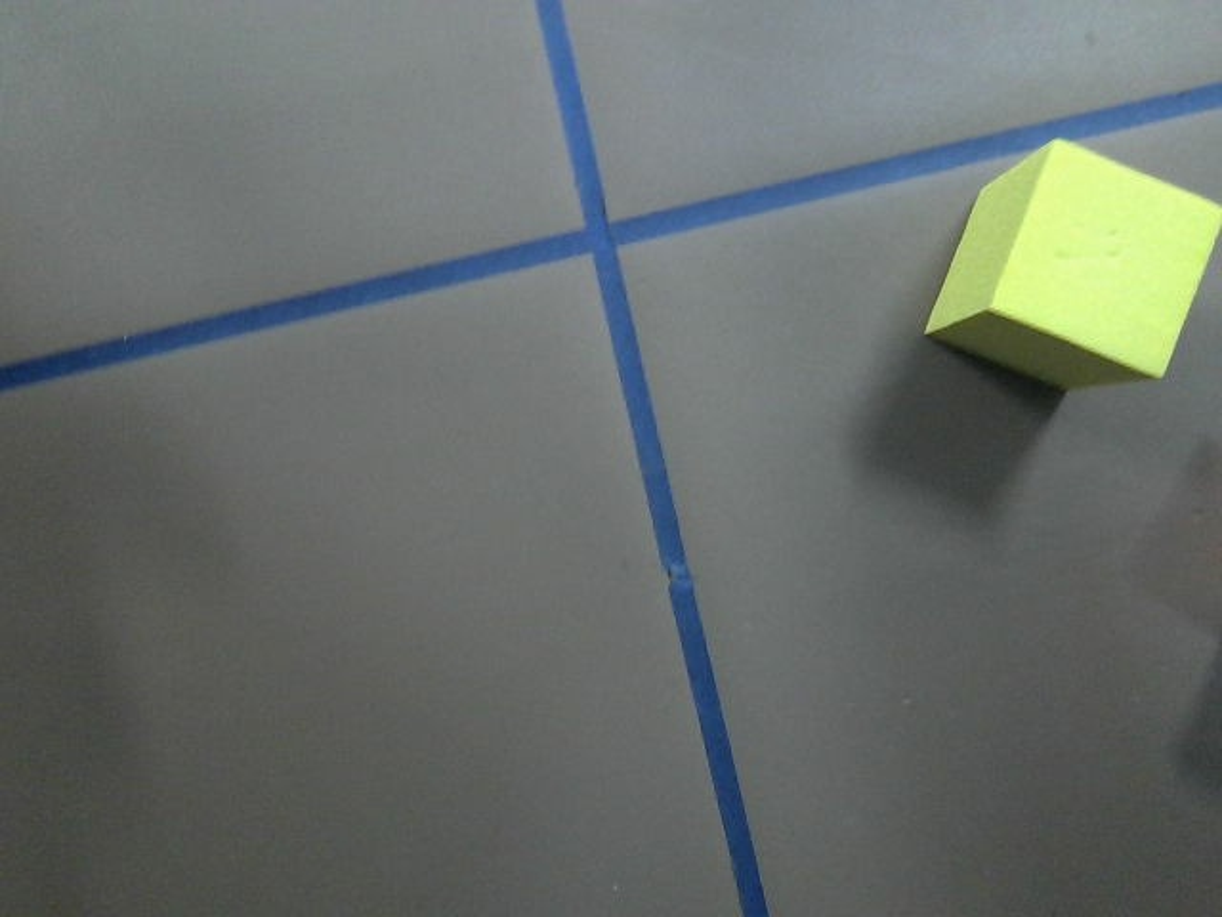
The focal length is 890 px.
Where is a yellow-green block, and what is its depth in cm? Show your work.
Pixel: (1079, 268)
Edges: (1034, 377), (1119, 164)
Size in pixels = √((1119 − 1034)² + (377 − 164)²) = 229 px
Physical size ≈ 8.0 cm
Distance = focal length × physical size / size in pixels = 890 × 8.0 / 229 = 31.1 cm
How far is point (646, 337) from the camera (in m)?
0.35
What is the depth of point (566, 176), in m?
0.35
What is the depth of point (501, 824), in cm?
34.9
